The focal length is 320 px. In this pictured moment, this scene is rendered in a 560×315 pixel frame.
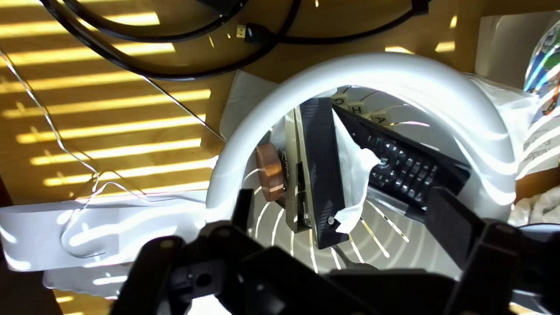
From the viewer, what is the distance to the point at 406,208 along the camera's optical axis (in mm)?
314

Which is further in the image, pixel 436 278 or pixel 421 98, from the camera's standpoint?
pixel 421 98

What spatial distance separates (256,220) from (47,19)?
0.983 ft

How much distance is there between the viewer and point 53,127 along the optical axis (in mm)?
360

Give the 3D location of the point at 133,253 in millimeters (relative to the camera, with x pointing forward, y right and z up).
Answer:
(412, -190, -120)

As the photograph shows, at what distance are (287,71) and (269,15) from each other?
63 millimetres

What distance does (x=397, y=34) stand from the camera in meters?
0.376

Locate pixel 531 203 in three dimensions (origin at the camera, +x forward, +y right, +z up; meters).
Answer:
(0.449, 0.349, -0.061)

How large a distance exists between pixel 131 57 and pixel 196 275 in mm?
313

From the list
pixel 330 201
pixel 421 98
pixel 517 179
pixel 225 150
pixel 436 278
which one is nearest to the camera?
pixel 436 278

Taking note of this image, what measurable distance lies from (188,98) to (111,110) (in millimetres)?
87

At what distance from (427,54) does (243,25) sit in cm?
22.1

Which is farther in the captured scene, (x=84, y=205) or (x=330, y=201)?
(x=84, y=205)

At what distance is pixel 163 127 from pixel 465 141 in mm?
315

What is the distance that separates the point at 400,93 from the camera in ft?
0.871

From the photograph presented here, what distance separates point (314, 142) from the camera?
0.997 ft

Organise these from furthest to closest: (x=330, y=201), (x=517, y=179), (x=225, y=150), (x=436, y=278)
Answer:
(x=517, y=179), (x=330, y=201), (x=225, y=150), (x=436, y=278)

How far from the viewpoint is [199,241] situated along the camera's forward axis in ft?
0.387

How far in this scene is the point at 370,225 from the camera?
1.272ft

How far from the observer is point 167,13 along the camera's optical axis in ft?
1.117

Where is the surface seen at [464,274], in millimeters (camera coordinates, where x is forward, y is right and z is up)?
(87, 49, -31)

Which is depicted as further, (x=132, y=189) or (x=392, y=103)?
(x=132, y=189)

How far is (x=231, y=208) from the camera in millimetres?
246
